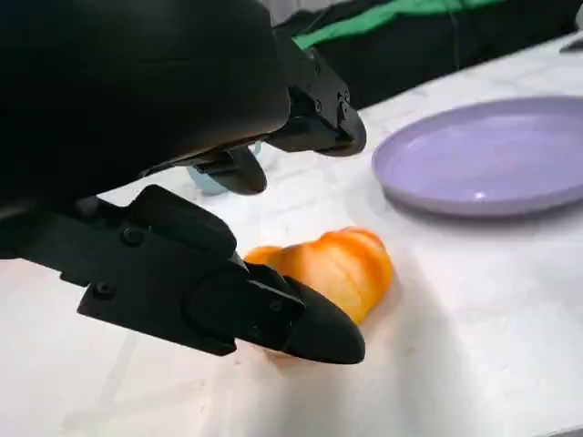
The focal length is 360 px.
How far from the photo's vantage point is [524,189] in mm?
281

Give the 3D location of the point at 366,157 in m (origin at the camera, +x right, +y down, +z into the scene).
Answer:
(0.088, -0.078, 0.451)

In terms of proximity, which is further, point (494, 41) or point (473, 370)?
point (494, 41)

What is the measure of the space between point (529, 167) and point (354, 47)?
25.40 inches

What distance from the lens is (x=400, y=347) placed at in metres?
0.20

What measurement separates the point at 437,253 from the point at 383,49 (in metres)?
0.71

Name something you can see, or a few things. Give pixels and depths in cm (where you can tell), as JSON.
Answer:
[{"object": "plate", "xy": [492, 156], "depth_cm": 33.3}, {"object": "bread", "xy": [342, 269]}]

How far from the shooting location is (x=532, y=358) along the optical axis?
17.0cm

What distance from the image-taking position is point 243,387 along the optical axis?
0.685 feet

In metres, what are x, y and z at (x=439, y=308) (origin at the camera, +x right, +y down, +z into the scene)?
(0.085, 0.053, 0.213)

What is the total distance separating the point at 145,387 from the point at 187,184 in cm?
40.5

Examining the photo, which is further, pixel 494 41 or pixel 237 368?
pixel 494 41

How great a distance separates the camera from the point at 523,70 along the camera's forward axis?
0.56m

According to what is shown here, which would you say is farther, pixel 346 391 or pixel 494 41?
pixel 494 41

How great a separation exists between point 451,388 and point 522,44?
888mm

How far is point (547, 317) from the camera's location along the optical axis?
0.610 feet

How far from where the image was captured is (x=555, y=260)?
21.6cm

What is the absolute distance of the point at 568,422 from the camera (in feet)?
0.47
